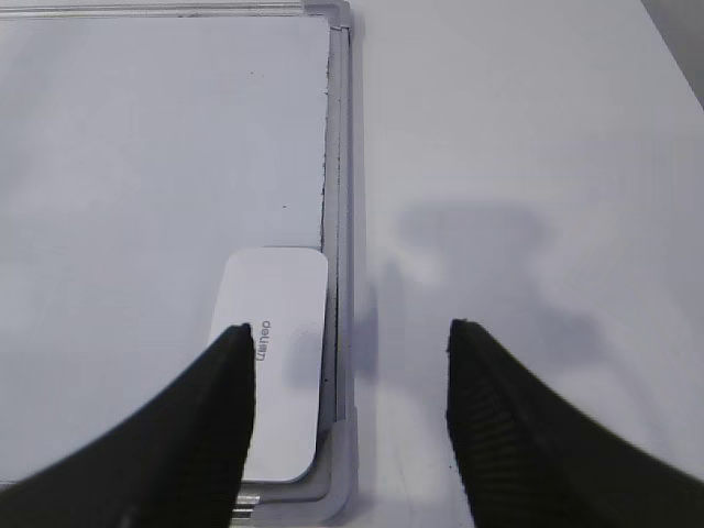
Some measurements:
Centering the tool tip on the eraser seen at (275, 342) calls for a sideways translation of 1.4 in left.
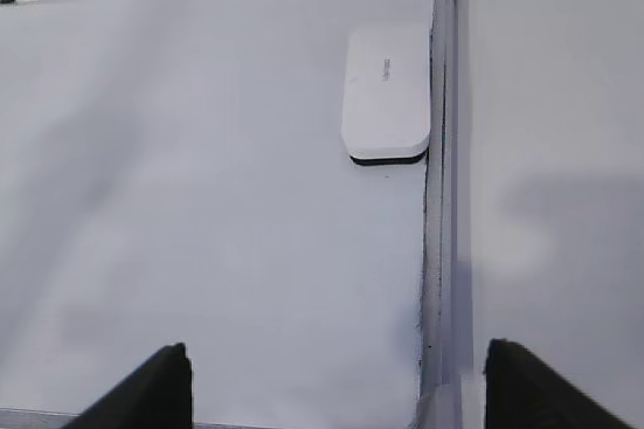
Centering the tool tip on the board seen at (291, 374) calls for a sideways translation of 0.9 in left.
